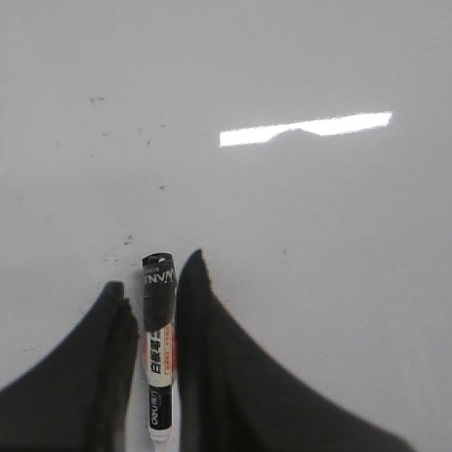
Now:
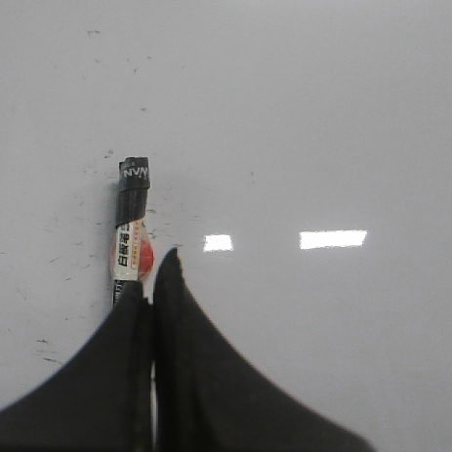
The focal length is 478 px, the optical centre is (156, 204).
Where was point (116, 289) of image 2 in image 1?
[151, 395]
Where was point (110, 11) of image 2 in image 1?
[113, 72]
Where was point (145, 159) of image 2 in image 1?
[169, 257]
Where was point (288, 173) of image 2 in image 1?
[326, 249]
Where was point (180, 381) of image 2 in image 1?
on the gripper
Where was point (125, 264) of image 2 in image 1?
[158, 371]
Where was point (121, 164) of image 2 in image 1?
[144, 263]
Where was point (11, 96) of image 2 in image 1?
[14, 183]
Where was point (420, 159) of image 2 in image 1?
out of view
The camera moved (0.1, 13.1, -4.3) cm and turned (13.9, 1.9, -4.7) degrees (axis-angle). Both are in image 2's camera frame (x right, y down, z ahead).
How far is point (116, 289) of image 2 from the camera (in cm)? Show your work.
Same point in image 1: (151, 395)
Lens distortion: small
Corrected for the turn = (151, 395) rotated by (-13.9, -1.9, 4.7) degrees = (110, 546)
Disparity in y = 546 − 289 = 257 px
Pixels from centre = 546 − 204 = 342 px
Depth = (focal length × move down − pixels from centre × move ahead) / disparity = (478 × 13.1 − 342 × (-4.3)) / 257 = (6261.8 − (-1470.6)) / 257 = 7732.4 / 257 = 30.1 cm
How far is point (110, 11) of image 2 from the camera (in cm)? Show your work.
Same point in image 1: (113, 72)
Lens distortion: small
Corrected for the turn = (113, 72) rotated by (-13.9, -1.9, 4.7) degrees = (105, 187)
Disparity in y = 187 − 11 = 176 px
Pixels from centre = 187 − 204 = -17 px
Depth = (focal length × move down − pixels from centre × move ahead) / disparity = (478 × 13.1 − (-17) × (-4.3)) / 176 = (6261.8 − 73.1) / 176 = 6188.7 / 176 = 35.2 cm
